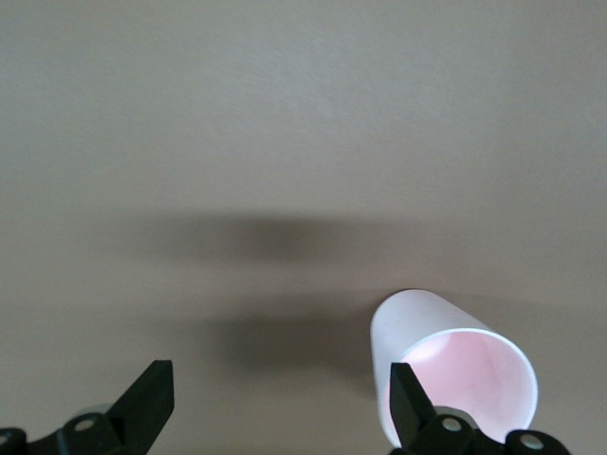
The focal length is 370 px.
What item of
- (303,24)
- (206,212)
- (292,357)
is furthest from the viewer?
(292,357)

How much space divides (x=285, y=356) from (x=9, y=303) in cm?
19.1

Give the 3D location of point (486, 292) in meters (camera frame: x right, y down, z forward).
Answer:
(0.124, 0.042, 0.253)

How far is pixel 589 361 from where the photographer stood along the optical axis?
266mm

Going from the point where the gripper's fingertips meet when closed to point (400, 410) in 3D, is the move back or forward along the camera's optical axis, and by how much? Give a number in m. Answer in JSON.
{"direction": "back", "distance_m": 0.034}

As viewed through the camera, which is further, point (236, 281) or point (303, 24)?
point (236, 281)

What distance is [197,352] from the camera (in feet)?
0.85

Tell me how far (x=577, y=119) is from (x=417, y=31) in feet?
0.38

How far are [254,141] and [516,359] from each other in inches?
7.40

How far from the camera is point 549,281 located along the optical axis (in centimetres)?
25.2

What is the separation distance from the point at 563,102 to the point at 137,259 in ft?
0.95

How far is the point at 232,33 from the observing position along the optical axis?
0.21 m

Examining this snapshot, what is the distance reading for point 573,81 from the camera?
223 millimetres

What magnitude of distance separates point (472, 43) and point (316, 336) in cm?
21.1

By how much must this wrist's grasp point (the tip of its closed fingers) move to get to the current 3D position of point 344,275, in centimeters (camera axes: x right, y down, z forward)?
(3.6, -3.3, 8.3)

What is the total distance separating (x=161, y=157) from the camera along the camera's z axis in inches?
8.99

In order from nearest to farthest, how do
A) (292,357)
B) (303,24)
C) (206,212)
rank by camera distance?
(303,24), (206,212), (292,357)

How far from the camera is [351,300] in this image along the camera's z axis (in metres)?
0.25

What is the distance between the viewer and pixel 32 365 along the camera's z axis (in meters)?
0.26

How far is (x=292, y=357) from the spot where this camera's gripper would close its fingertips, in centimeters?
10.0

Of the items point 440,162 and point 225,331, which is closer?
point 440,162

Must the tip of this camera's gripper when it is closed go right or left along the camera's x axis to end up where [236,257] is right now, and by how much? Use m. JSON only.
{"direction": "left", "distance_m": 0.036}

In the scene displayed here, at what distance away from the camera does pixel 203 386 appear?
264 mm

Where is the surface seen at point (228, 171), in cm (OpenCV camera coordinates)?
(-4.9, -3.8, 23.1)

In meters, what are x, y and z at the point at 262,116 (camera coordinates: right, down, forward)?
(-0.027, -0.071, 0.224)

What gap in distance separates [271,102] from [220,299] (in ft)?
0.43
